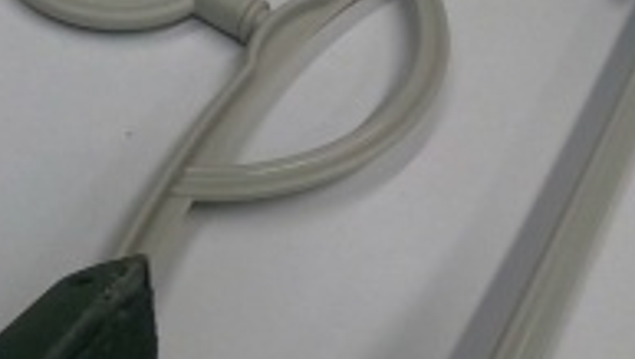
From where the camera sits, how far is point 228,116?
0.671 ft

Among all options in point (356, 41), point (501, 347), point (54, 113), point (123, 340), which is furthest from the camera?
point (356, 41)

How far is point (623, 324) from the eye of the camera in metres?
0.186

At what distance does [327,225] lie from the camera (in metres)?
0.190

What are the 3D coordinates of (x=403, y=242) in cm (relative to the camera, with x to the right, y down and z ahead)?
(2.3, 1.7, 19.0)

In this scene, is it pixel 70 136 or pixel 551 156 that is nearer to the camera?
pixel 70 136

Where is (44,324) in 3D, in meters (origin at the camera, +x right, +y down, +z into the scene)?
(-0.029, 0.016, 0.078)

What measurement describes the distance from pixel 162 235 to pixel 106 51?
0.210 ft

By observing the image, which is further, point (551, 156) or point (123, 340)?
point (551, 156)

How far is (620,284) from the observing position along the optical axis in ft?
0.634

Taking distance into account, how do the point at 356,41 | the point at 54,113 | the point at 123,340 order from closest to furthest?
the point at 123,340 → the point at 54,113 → the point at 356,41

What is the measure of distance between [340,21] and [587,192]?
0.095m

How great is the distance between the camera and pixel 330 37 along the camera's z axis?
0.760 ft

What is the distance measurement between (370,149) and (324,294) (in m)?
0.049

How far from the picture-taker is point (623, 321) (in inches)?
7.35

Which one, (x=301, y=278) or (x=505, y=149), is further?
(x=505, y=149)

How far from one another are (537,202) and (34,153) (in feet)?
0.453

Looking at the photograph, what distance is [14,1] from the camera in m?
0.219

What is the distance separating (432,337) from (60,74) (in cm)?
12.4

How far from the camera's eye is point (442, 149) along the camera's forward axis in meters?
0.212

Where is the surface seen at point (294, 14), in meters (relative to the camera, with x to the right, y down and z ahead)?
(-0.007, -0.051, 0.233)

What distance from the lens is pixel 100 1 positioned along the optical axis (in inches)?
8.67

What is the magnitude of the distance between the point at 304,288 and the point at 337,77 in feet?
0.241
